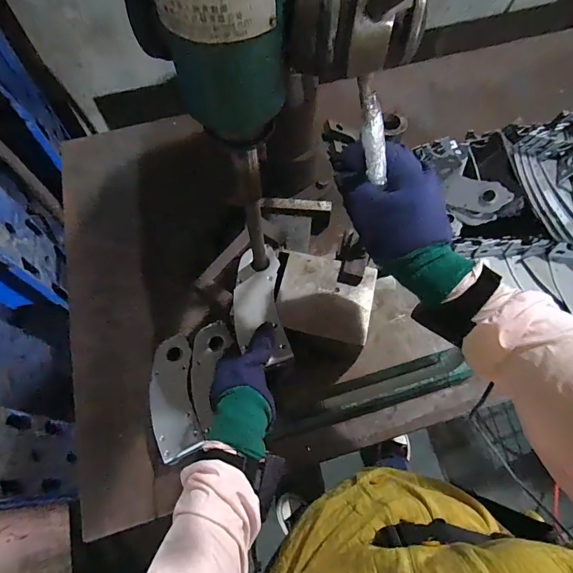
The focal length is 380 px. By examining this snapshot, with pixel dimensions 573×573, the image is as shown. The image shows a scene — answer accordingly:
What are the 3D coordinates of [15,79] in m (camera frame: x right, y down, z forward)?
(-0.644, -0.492, 0.914)

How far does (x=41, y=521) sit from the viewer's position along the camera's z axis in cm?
93.3

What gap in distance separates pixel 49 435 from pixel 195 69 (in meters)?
0.785

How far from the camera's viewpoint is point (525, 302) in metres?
0.305

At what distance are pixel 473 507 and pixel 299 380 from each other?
0.255 meters

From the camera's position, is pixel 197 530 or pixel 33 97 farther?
pixel 33 97

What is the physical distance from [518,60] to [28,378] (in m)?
1.414

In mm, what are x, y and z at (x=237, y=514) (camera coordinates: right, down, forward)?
(-48, 220, 372)

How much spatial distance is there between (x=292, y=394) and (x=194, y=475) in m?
0.201

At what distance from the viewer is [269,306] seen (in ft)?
1.686

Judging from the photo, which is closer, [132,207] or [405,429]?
[405,429]

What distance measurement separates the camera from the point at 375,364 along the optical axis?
0.559 m

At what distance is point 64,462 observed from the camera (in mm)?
795

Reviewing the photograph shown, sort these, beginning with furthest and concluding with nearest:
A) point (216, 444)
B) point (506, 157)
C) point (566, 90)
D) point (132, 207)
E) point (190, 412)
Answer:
1. point (566, 90)
2. point (132, 207)
3. point (506, 157)
4. point (190, 412)
5. point (216, 444)

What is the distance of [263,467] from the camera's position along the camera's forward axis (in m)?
0.432

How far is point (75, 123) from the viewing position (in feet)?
4.183

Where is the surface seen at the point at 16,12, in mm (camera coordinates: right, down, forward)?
(-699, -711, 996)

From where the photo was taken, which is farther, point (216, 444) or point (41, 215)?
point (41, 215)

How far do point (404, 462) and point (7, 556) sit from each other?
3.314ft

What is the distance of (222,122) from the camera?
298 millimetres

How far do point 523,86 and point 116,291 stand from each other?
1049 millimetres

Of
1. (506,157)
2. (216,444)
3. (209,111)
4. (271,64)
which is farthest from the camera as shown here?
(506,157)

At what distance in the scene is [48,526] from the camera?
0.944m
